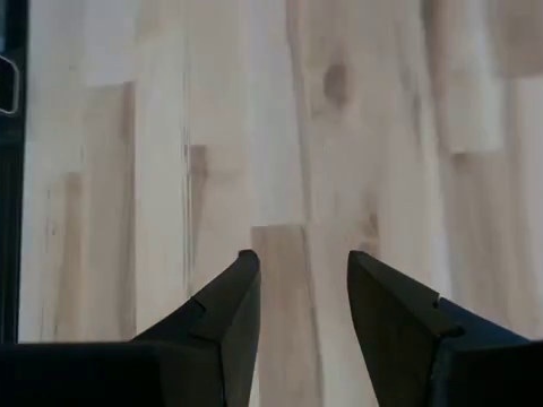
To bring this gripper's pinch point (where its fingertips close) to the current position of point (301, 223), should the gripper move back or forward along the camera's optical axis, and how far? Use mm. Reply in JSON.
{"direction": "forward", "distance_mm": 149}

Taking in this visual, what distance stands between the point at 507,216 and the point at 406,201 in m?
0.066

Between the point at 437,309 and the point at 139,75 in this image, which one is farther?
the point at 139,75

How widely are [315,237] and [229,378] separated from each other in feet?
0.652

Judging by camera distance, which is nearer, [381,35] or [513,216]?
[513,216]

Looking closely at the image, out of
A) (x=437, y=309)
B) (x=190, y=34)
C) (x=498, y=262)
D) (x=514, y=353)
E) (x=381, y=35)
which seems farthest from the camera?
(x=190, y=34)

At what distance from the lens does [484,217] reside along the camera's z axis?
243 millimetres

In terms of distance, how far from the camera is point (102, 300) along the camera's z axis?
271 millimetres

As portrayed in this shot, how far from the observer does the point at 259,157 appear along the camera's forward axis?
0.268 meters

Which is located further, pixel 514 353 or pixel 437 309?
pixel 437 309

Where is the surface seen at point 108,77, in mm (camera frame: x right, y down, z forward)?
(-131, -101, 292)

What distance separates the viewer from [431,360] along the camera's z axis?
0.199 ft

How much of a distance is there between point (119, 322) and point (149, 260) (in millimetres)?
50

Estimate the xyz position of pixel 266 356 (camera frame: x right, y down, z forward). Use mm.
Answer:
(-3, 105, 251)

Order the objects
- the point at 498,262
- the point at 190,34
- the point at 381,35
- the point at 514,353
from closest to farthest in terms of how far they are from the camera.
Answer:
the point at 514,353, the point at 498,262, the point at 381,35, the point at 190,34

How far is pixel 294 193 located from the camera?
26.2 centimetres

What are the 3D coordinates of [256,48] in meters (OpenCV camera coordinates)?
(-0.012, -0.119, 0.278)

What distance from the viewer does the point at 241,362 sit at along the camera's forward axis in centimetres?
7.1

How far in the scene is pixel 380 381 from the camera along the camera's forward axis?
81mm

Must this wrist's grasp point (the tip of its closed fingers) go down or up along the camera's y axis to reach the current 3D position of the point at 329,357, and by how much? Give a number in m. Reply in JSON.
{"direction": "down", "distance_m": 0.086}

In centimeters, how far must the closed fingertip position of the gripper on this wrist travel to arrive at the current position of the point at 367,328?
2.6

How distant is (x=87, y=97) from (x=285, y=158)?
16.8 cm

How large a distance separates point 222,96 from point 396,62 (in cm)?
13.0

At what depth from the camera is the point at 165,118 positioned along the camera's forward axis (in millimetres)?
281

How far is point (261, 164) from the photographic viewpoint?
0.267m

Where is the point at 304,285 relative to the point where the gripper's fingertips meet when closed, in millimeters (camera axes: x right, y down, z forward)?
(11, 38, 144)

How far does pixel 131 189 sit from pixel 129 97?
7.3 cm
